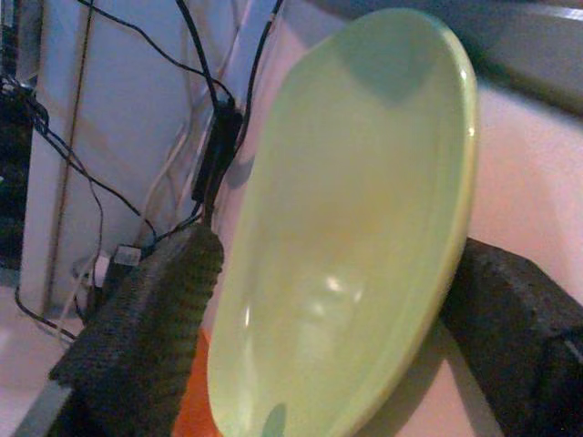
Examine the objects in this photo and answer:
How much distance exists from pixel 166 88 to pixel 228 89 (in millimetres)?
80

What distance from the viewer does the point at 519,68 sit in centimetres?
10.8

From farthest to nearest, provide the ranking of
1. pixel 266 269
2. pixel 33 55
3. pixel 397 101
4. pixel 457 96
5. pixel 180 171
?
1. pixel 180 171
2. pixel 33 55
3. pixel 266 269
4. pixel 397 101
5. pixel 457 96

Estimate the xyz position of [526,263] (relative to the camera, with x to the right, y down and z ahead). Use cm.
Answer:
(4.7, 0.9, 7.5)

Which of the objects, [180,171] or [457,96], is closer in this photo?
[457,96]

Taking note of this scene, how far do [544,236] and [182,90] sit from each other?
18.94 inches

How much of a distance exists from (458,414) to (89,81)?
1.695 feet

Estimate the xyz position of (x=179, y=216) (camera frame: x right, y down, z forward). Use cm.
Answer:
(-18.2, -0.8, 58.8)

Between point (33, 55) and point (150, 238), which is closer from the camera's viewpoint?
point (33, 55)

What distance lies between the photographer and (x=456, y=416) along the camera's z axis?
3.65 inches

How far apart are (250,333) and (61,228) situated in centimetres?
50.5

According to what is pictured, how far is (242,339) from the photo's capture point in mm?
226

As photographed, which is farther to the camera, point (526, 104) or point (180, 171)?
point (180, 171)

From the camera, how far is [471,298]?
0.266 ft

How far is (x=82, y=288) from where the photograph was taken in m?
0.598

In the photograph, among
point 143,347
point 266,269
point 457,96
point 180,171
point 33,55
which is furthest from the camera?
point 180,171

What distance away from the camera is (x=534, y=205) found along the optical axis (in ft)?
0.303

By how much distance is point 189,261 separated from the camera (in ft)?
0.278

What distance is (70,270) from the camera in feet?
2.092

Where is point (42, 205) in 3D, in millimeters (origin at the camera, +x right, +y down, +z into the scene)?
(-371, -24, 542)

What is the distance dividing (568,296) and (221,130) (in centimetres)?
45.1

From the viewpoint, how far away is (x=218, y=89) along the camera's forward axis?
488mm
